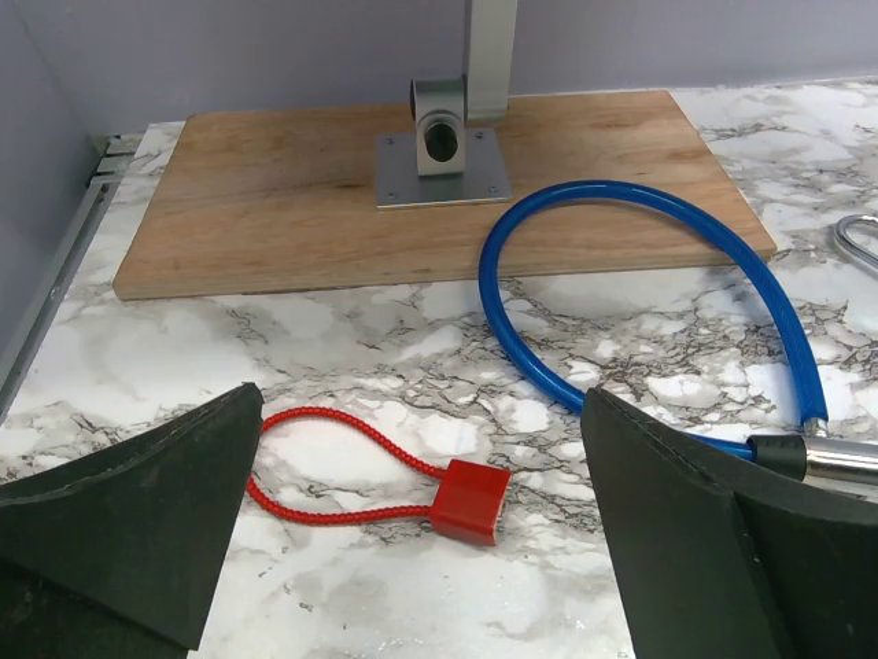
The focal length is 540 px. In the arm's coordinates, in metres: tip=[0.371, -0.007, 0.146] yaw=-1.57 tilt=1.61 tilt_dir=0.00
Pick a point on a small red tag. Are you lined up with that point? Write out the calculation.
Small red tag: pixel (464, 511)
Where the gripper would land if lowered straight down: (434, 567)
Offset right in the picture ≈ 0.014 m
Offset up in the picture ≈ 0.017 m
Picture right, in the arm's axes = (cos(yaw), sin(yaw)) = (cos(-1.57), sin(-1.57)) = (0.001, -1.000)
Picture up, in the arm's axes = (-sin(yaw), cos(yaw)) = (1.000, 0.001)
Move = offset right × picture right + offset up × picture up = 0.014 × (0.001, -1.000) + 0.017 × (1.000, 0.001) = (0.017, -0.014) m
Goal = tip + move = (0.371, -0.007) + (0.017, -0.014) = (0.388, -0.021) m
Distance to move = √(0.017² + (-0.014)²) = 0.022 m
Lined up (within 0.02 m)? 0.022 ≥ 0.02, so no
